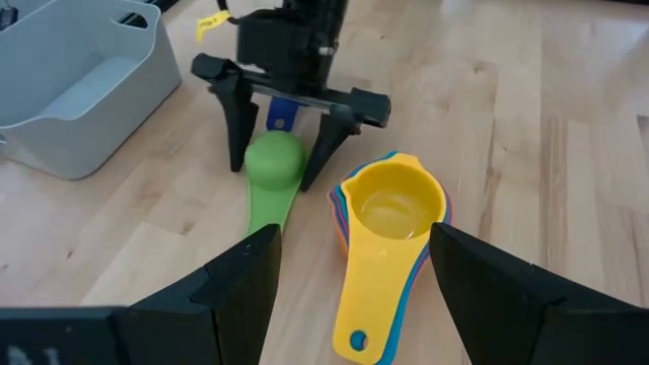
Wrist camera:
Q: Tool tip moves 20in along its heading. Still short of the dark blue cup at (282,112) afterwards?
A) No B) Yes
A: A
